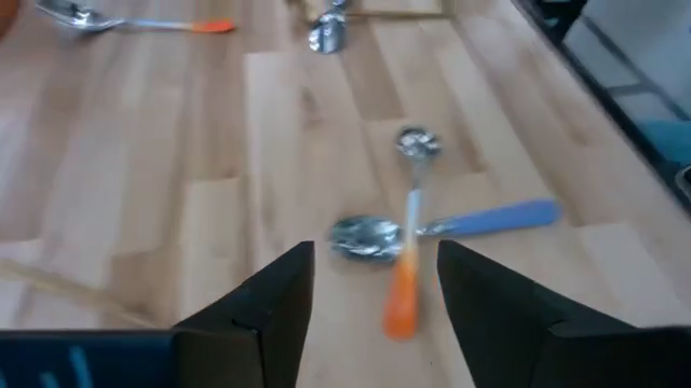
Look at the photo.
Is the blue handle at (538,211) sitting left or right of the fingertips?
[A] right
[B] left
=> A
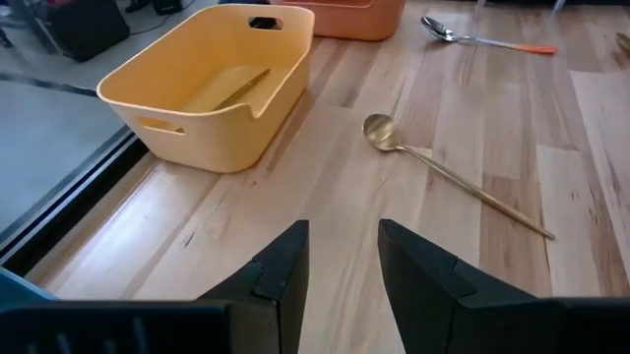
Is the gold spoon at (384,137) sitting left or right of the fingertips?
[A] right
[B] left
=> A
